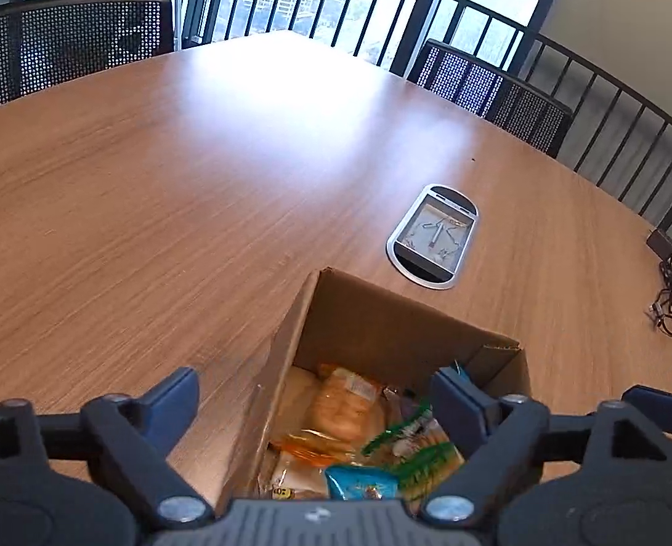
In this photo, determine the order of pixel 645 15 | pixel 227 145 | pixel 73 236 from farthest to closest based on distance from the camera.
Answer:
pixel 645 15, pixel 227 145, pixel 73 236

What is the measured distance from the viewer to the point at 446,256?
21.09 inches

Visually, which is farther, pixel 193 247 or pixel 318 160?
pixel 318 160

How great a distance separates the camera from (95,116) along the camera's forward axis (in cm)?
52.8

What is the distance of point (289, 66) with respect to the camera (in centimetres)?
86.6

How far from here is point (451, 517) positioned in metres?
0.06

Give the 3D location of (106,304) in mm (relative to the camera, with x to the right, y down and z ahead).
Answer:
(-181, 25, 333)

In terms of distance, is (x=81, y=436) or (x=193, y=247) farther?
(x=193, y=247)

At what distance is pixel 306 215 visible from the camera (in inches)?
19.90

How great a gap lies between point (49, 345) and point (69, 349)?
1.6 centimetres

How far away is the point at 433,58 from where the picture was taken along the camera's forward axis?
3.626ft

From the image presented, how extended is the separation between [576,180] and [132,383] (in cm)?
99.2

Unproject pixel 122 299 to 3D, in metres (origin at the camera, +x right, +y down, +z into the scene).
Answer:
(-0.171, 0.022, 0.342)

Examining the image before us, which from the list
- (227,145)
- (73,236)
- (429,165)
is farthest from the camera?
(429,165)

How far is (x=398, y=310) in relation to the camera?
29.4 cm

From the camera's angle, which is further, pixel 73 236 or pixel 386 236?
pixel 386 236

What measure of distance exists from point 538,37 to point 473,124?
3.053 feet

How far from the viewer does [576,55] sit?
1442 millimetres

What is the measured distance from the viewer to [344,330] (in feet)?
1.01

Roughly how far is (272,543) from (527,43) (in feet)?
6.25

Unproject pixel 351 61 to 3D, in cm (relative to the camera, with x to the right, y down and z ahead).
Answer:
(4.0, -50.4, 102.1)

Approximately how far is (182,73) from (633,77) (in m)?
1.67

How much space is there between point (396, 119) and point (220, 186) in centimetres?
44.3
